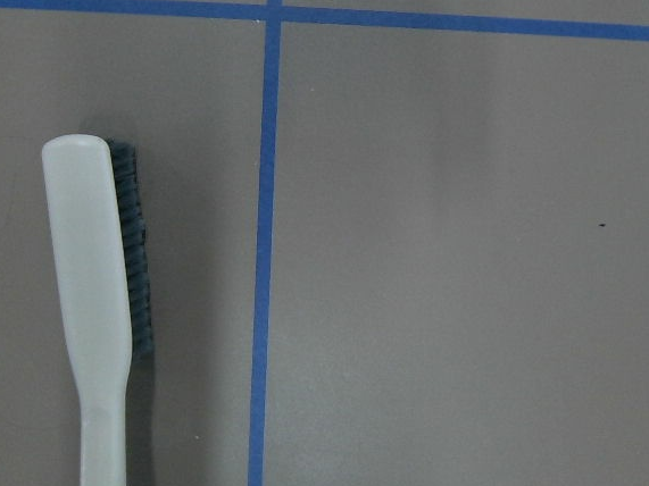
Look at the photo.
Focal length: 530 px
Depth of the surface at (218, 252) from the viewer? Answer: about 356 mm
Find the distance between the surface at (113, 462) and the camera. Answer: about 306 mm
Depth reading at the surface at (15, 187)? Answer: about 352 mm
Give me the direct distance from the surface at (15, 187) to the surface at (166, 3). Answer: about 158 mm
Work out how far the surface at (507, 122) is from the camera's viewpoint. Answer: about 349 mm
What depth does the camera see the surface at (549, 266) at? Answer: about 357 mm
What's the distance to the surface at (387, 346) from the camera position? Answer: about 361 mm
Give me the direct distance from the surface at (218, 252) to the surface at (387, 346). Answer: about 131 mm
